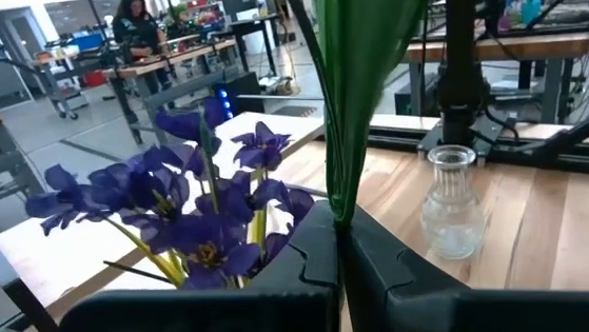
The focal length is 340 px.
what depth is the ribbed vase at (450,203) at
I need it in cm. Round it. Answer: Roughly 39 centimetres
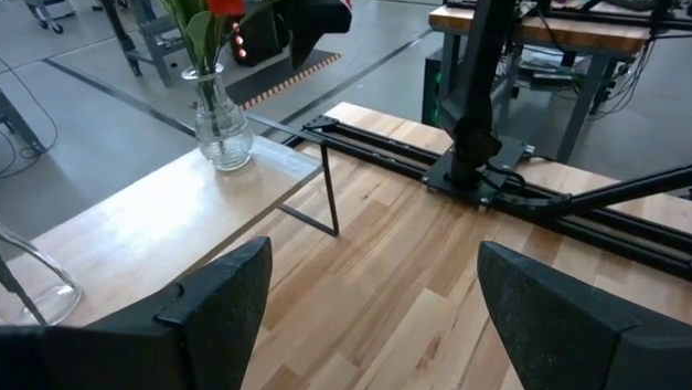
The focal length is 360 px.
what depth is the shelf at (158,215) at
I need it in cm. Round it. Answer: Roughly 43 centimetres
